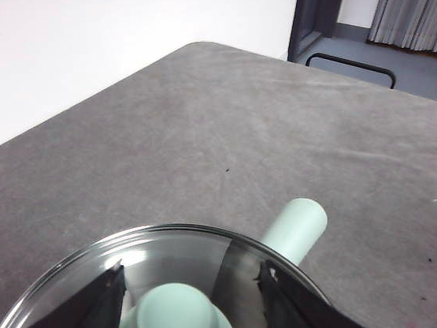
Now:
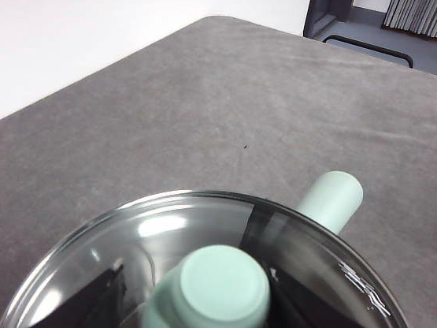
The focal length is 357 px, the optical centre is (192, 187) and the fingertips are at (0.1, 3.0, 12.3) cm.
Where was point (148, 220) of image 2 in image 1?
[122, 254]
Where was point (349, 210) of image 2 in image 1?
[312, 236]
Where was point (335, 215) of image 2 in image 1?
[299, 242]
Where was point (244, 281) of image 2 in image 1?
[192, 317]
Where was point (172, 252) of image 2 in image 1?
[147, 283]
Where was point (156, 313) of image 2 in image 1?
out of view
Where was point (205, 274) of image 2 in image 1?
[158, 312]
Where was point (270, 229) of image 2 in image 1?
[239, 260]
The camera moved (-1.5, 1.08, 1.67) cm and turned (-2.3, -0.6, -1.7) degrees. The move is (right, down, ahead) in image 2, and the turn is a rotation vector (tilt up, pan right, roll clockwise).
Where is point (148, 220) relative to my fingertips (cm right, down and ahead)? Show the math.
In image 1: (122, 254)
Lens distortion: small
Without the rotation = (122, 254) rotated by (2.3, 0.6, 1.7) degrees = (125, 237)
Parallax in x = 125 − 148 = -23 px
Pixels from centre = 125 − 192 = -67 px
Depth = (focal length × move right − pixels from centre × move ahead) / parallax = (357 × (-1.5) − (-67) × 1.67) / (-23) = (-535.5 − (-111.89)) / (-23) = -423.61 / (-23) = 18.4 cm
Right of the camera = (x − centre x) × depth / focal length = (148 − 192) × 18.4 / 357 = -2.3 cm
Down from the camera = (y − centre y) × depth / focal length = (220 − 187) × 18.4 / 357 = 1.7 cm
Offset = (right, down, depth) − fingertips = (-2.3, 1.7, 18.4) − (0.1, 3.0, 12.3) = (-2.4, -1.3, 6.1) cm
Between the fingers? no
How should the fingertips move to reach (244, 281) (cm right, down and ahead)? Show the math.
In image 1: (192, 317)
Lens distortion: small
Without the rotation = (192, 317) rotated by (2.3, 0.6, 1.7) degrees = (192, 301)
Parallax in x = 192 − 244 = -52 px
Pixels from centre = 192 − 192 = 0 px
Depth = (focal length × move right − pixels from centre × move ahead) / parallax = (357 × (-1.5) − 0 × 1.67) / (-52) = (-535.5 − 0) / (-52) = -535.5 / (-52) = 10.3 cm
Right of the camera = (x − centre x) × depth / focal length = (244 − 192) × 10.3 / 357 = 1.5 cm
Down from the camera = (y − centre y) × depth / focal length = (281 − 187) × 10.3 / 357 = 2.7 cm
Offset = (right, down, depth) − fingertips = (1.5, 2.7, 10.3) − (0.1, 3.0, 12.3) = (1.4, -0.3, -2.0) cm
Between the fingers? yes
